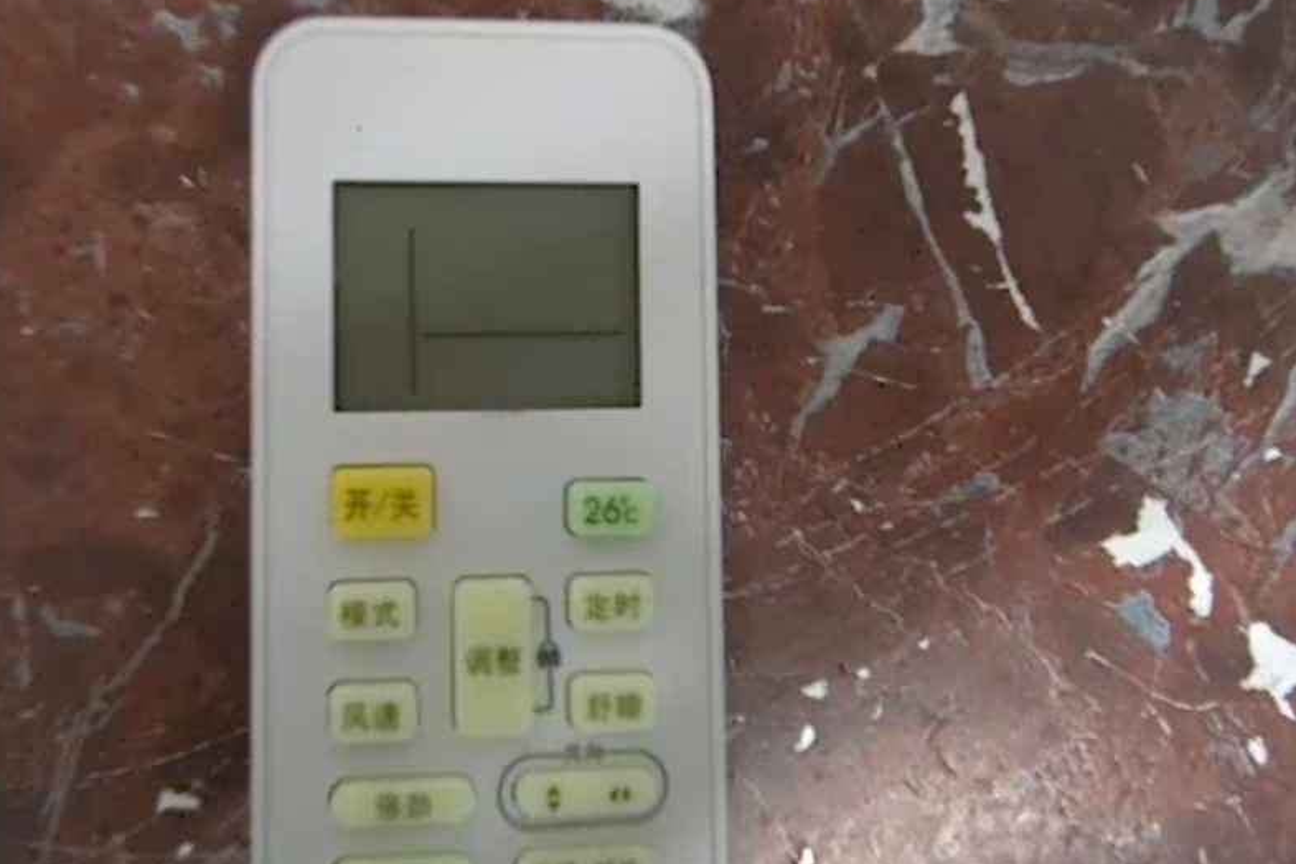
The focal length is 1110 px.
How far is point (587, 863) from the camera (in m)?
0.128
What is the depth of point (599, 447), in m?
0.130
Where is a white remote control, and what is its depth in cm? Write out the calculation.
Pixel: (492, 663)
Edges: (253, 648), (721, 648)
Size in pixels = 721 − 253 = 468 px
True size ≈ 5.4 cm
Distance = focal length × true size ÷ size in pixels = 1110 × 5.4 ÷ 468 = 12.8 cm
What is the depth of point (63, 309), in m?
0.140
